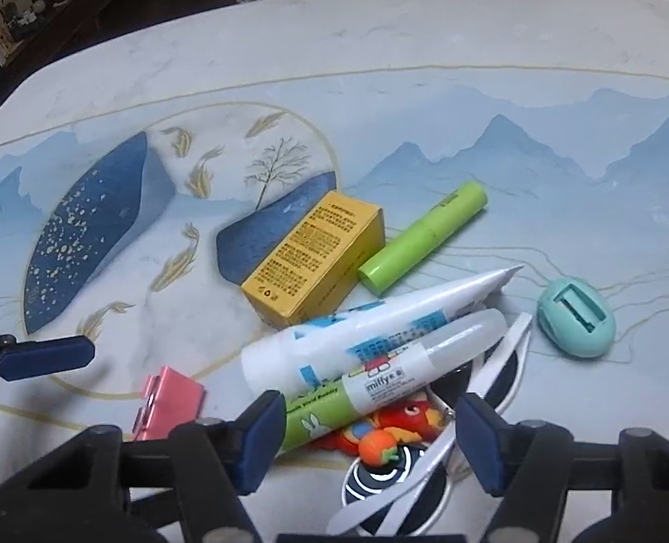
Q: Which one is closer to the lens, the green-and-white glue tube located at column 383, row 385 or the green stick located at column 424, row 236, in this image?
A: green-and-white glue tube
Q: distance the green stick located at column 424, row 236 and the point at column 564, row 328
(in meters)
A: 0.083
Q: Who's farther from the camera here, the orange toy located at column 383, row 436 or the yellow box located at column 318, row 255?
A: yellow box
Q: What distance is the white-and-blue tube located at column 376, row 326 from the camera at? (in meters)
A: 0.187
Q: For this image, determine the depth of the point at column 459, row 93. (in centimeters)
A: 31.9
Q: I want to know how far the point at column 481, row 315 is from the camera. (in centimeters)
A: 17.9
